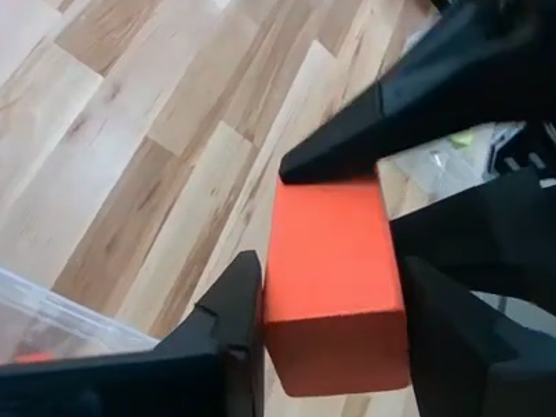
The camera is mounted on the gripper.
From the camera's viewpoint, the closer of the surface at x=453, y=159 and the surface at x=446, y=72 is the surface at x=446, y=72.
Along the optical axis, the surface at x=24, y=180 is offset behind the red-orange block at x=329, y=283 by twenty centimetres.
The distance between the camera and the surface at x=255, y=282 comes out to nine centimetres.
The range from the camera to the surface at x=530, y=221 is thirteen centimetres.
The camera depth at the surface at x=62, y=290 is thirty centimetres.
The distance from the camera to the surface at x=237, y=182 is thirty-eight centimetres.
